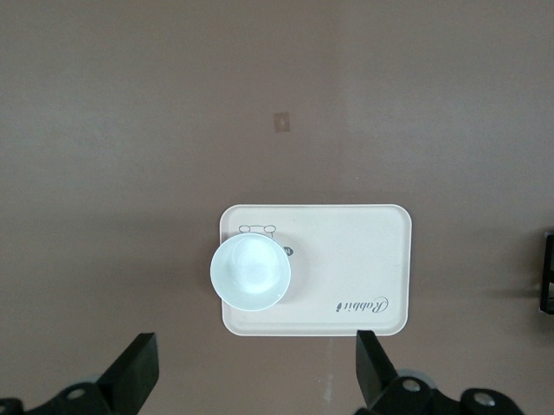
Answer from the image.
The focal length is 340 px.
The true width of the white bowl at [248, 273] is 0.118 meters.
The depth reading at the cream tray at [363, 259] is 0.547 meters.
